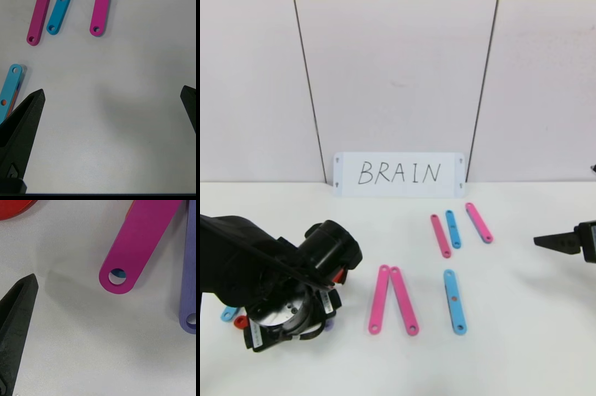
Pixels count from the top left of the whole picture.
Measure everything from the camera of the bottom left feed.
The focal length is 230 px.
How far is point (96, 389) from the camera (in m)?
0.155
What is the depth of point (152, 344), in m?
0.145
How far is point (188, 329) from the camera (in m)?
0.135
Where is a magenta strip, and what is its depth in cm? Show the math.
Position in the image: (148, 224)
Edge pixels: (126, 213), (164, 233)
Size in the image = sqrt((164 - 126)**2 + (233 - 213)**2) = 43 px
True size ~ 2.1 cm
Depth = focal length * true size / size in the image = 230 * 2.1 / 43 = 11.2 cm
